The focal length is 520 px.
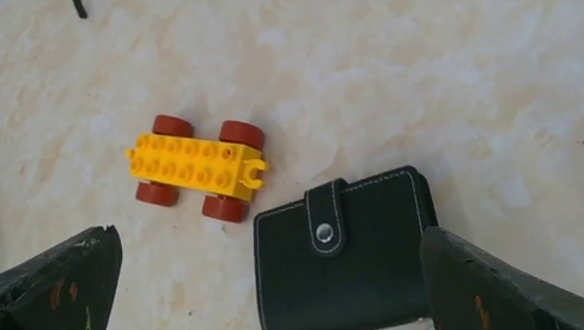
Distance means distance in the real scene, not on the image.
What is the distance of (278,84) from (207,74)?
0.219 ft

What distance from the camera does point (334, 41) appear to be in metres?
0.329

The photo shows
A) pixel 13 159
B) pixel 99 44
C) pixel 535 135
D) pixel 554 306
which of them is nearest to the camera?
pixel 554 306

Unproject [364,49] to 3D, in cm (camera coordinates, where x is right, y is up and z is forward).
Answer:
(4.4, 7.0, 31.6)

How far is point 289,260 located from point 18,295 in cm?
20.3

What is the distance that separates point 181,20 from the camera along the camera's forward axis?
412 mm

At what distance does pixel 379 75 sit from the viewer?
1.006ft

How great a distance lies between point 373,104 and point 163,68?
18.9 cm

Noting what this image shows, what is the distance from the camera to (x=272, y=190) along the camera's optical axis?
32.8cm

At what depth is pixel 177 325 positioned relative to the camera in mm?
343

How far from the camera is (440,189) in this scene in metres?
0.272

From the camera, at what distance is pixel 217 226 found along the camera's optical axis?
1.131 feet

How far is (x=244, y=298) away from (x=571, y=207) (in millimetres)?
188

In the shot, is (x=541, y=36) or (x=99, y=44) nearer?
(x=541, y=36)

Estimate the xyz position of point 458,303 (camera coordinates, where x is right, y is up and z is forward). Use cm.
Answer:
(3.8, -3.1, 11.8)

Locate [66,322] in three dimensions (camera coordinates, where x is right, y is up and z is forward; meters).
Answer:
(-0.049, -0.034, 0.110)

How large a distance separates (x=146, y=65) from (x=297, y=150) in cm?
17.3

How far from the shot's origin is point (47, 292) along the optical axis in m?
0.100

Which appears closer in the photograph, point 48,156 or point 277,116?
point 277,116

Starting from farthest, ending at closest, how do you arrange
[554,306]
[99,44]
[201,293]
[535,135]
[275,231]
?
[99,44], [201,293], [275,231], [535,135], [554,306]

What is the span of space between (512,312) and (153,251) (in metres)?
0.313

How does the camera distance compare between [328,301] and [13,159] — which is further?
[13,159]

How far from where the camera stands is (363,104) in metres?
0.308
